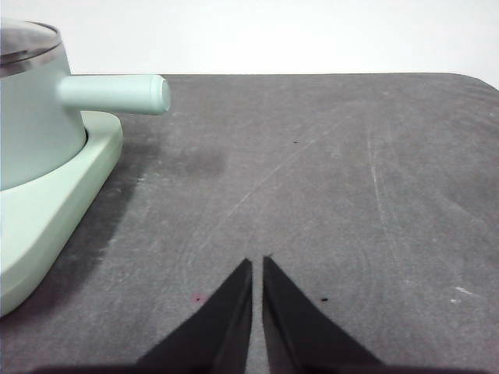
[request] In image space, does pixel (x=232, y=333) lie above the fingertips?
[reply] No.
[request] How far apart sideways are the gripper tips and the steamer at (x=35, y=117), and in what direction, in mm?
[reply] Should be 163 millimeters to the left.
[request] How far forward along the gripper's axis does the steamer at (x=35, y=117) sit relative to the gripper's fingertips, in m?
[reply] Looks like 0.157 meters.
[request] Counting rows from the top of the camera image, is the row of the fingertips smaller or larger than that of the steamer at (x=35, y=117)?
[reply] The row number is larger for the fingertips.
